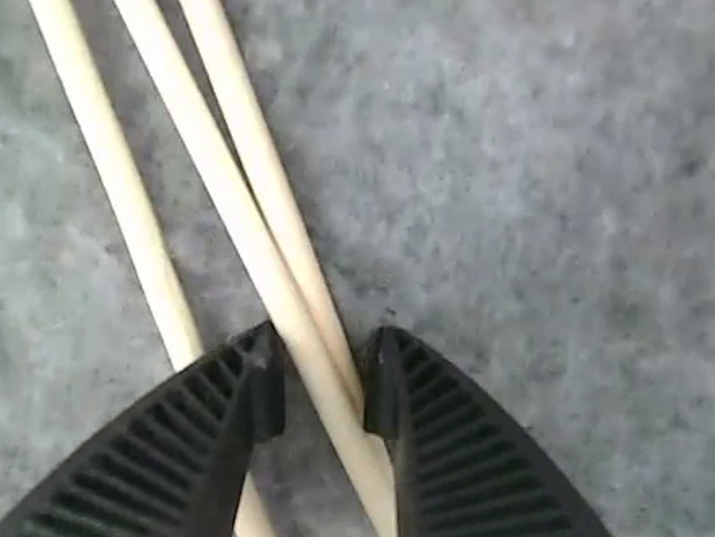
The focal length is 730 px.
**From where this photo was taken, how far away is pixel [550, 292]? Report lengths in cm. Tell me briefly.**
Pixel [550, 292] appears at a camera distance of 11.9 cm.

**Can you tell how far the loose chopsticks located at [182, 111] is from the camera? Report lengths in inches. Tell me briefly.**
From the lens, the loose chopsticks located at [182, 111] is about 4.3 in away.

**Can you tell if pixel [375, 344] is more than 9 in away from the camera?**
No

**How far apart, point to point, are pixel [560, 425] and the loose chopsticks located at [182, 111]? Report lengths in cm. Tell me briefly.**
The distance separating pixel [560, 425] and the loose chopsticks located at [182, 111] is roughly 7.9 cm.

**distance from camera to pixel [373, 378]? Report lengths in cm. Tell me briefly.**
Along the camera's viewing axis, pixel [373, 378] is 11.2 cm out.

